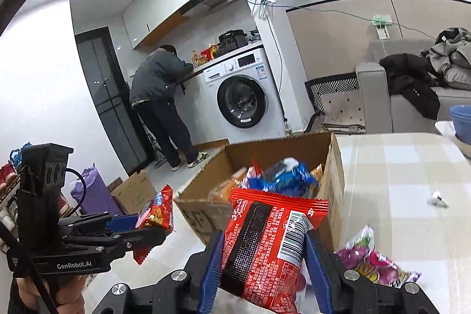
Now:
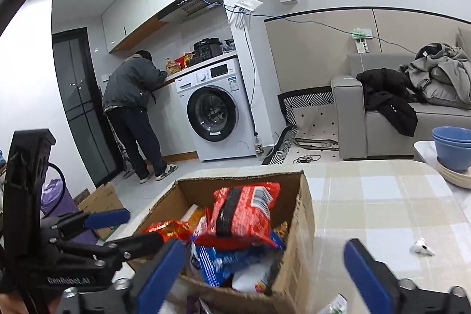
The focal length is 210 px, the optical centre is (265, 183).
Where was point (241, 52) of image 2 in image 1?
[266, 42]
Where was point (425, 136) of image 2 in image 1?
[446, 117]
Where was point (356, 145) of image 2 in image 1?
[382, 127]
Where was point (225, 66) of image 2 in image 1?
[251, 55]
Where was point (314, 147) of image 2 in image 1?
[342, 131]
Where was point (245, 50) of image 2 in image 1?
[270, 39]
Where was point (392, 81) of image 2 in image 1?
[413, 65]
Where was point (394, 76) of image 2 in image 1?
[415, 61]
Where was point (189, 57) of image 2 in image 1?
[215, 49]
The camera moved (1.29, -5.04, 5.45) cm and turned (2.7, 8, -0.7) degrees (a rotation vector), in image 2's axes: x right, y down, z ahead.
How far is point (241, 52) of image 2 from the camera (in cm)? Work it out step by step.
Same point in image 1: (266, 42)
Lens distortion: too large to triangulate
Estimated depth ≈ 150.0 cm
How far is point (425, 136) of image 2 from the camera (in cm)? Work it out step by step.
Same point in image 1: (446, 117)
Lens distortion: too large to triangulate
Estimated depth ≈ 109.8 cm
